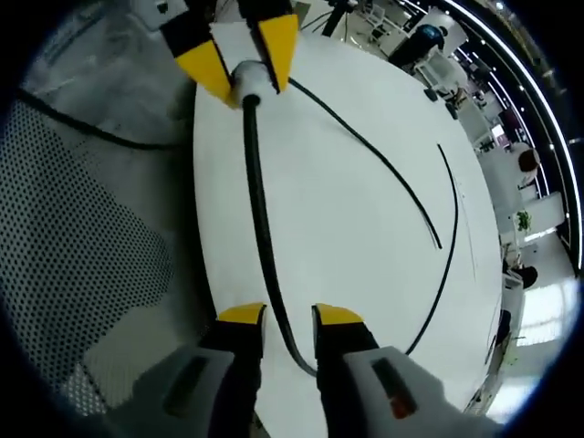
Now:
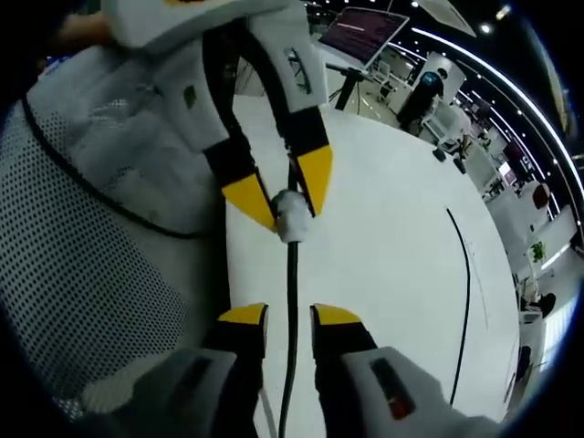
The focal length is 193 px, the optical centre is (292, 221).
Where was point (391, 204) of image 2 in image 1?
[377, 125]
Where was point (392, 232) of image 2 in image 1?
[379, 151]
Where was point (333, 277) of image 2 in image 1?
[313, 189]
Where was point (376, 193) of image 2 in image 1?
[361, 112]
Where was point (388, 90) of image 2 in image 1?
[381, 33]
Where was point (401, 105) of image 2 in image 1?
[394, 48]
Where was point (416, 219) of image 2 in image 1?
[404, 145]
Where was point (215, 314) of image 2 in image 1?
[181, 234]
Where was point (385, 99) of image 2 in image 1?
[377, 40]
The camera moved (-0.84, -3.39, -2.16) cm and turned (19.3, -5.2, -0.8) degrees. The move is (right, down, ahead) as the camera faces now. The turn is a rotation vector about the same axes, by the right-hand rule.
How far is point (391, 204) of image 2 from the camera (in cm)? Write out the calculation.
Match in image 1: (377, 125)
Lens distortion: too large to triangulate
Estimated depth ≈ 33.4 cm
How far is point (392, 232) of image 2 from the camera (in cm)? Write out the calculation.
Match in image 1: (379, 151)
Lens distortion: too large to triangulate
Estimated depth ≈ 29.8 cm
